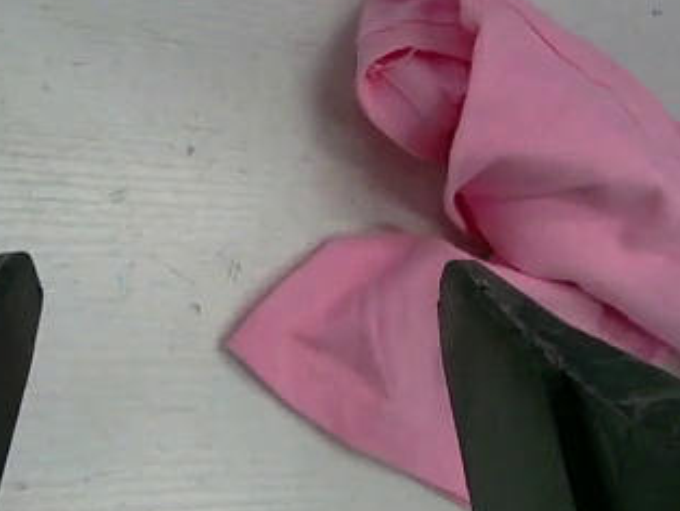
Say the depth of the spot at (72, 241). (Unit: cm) 27.3
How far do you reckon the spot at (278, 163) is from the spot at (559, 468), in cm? 23.4
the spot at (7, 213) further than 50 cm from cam no
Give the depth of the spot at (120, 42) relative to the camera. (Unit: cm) 28.5
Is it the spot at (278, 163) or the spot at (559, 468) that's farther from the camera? spot at (278, 163)
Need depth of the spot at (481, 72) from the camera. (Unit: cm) 29.0
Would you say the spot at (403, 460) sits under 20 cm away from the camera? no
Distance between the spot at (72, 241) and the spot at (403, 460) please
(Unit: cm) 15.1
